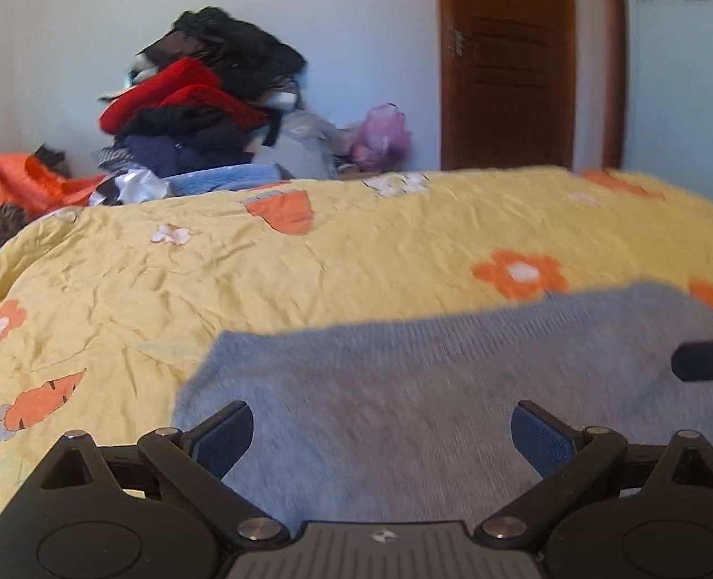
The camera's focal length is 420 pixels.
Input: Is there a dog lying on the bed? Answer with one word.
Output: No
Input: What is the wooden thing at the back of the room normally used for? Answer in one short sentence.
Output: It is a door, used for going in and out of a room or closing it off.
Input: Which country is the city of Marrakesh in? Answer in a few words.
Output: Morocco
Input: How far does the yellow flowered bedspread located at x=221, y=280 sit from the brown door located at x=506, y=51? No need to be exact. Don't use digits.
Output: Two hundred thirty-three centimetres
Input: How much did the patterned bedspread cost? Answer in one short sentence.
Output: I can't tell its price from the photo.
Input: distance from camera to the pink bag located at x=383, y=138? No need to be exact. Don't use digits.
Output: One hundred ninety-four centimetres
